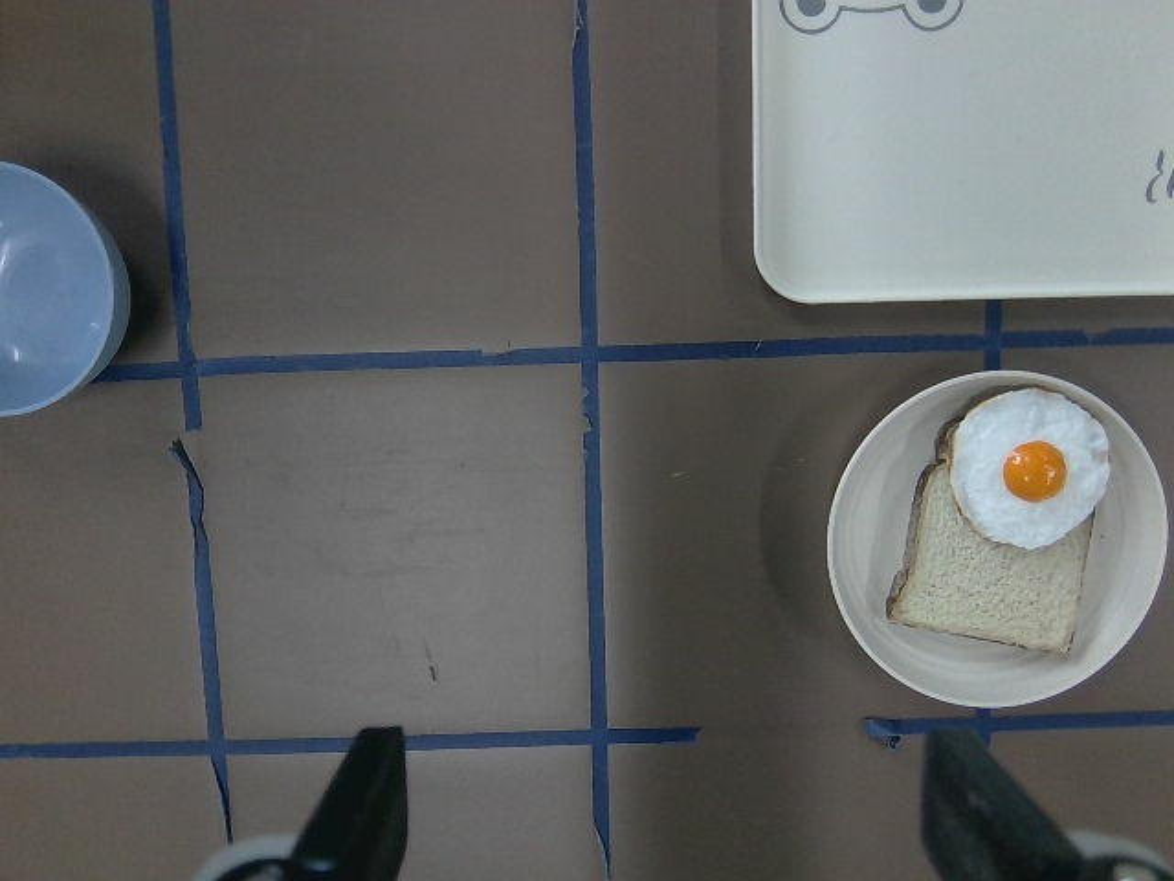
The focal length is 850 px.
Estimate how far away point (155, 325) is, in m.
0.513
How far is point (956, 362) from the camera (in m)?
0.512
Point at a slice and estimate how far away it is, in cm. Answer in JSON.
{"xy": [984, 588], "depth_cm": 50.6}
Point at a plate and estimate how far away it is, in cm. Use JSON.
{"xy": [870, 535], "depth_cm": 51.8}
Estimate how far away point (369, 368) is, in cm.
51.5
